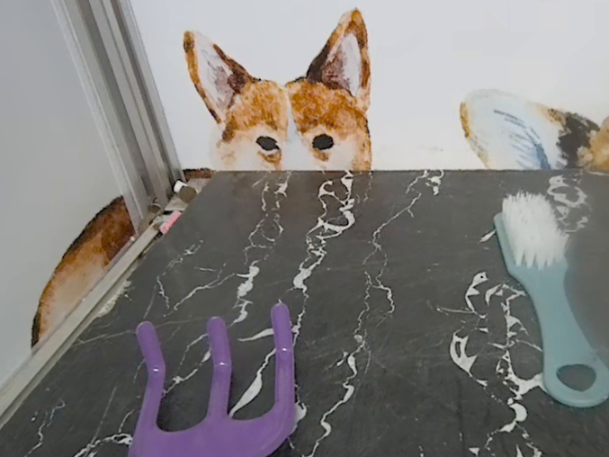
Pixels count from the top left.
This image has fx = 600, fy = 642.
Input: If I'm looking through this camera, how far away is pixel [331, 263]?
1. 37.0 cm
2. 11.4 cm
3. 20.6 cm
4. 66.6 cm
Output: 1
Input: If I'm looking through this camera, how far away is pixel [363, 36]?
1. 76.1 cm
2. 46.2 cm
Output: 2
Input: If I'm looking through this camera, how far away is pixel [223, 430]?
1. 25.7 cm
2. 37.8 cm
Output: 1
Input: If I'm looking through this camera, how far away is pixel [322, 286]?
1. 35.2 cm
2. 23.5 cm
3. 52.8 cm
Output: 1
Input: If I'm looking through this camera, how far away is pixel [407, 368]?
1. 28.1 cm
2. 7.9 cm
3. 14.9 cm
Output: 1
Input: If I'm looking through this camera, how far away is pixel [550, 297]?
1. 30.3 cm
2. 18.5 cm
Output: 1
